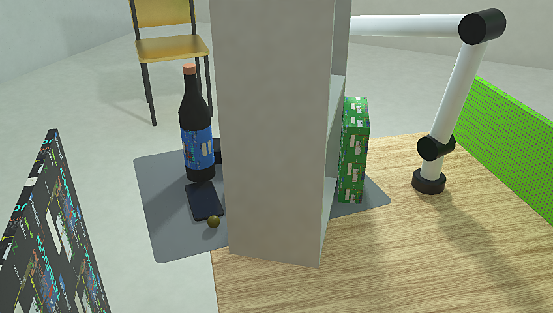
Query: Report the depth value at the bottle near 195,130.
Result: 108.6 cm
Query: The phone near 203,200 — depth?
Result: 108.7 cm
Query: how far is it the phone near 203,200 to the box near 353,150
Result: 37.5 cm
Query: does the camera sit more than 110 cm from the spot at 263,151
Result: nope
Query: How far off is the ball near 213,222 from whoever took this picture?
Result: 99.6 cm
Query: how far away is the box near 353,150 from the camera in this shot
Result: 101.0 cm
